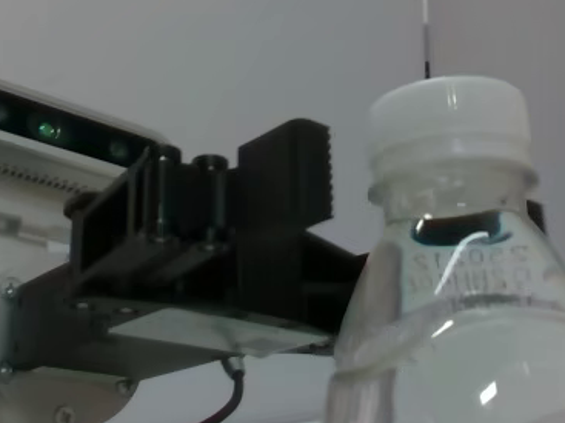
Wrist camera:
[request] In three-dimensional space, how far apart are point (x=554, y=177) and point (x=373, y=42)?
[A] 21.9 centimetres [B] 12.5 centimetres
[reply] [A] 21.9 centimetres
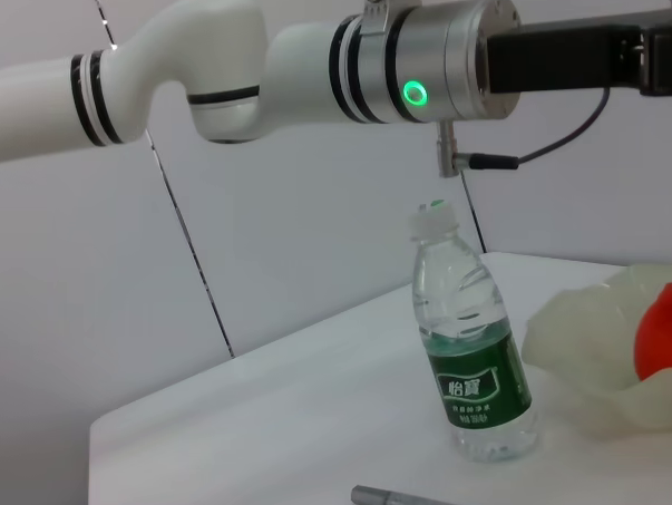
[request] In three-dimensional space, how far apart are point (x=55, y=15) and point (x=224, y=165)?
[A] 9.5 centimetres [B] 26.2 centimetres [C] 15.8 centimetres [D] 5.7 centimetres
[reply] [B] 26.2 centimetres
